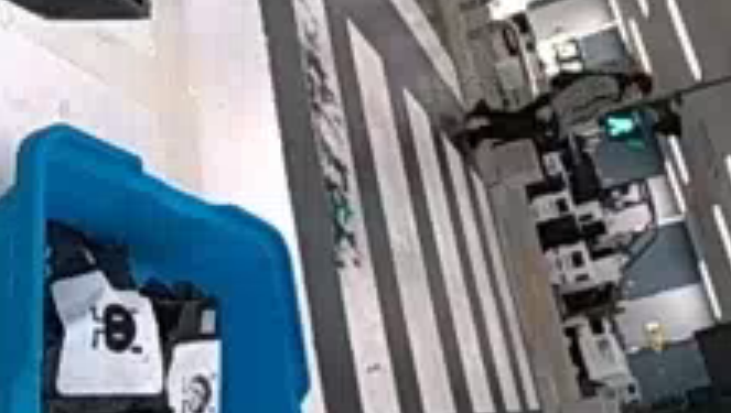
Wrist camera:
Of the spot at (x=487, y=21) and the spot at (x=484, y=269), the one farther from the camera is the spot at (x=487, y=21).
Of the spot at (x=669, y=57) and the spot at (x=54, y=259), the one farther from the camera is the spot at (x=669, y=57).
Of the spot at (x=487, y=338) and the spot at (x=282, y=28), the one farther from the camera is the spot at (x=487, y=338).
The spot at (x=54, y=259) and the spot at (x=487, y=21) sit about 7.8 m from each other.
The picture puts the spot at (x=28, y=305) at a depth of 0.3 m.
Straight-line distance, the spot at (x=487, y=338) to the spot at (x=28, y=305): 4.9 m.
